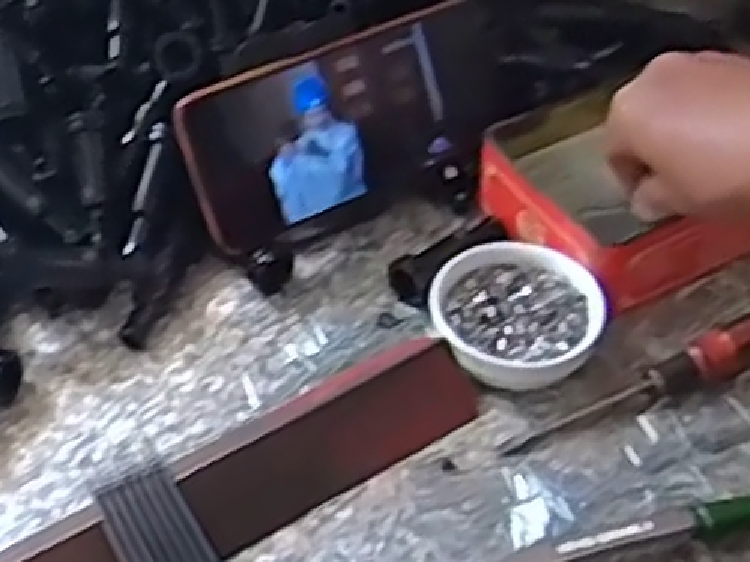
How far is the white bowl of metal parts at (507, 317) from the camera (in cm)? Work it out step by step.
Endpoints: (428, 313), (609, 313)
True size ≈ 7.9 cm
Size in the image = 609 - 428 = 181 px
Focal length ≈ 1080 px
Distance from the camera = focal length × true size / size in the image = 1080 × 7.9 / 181 = 47.1 cm
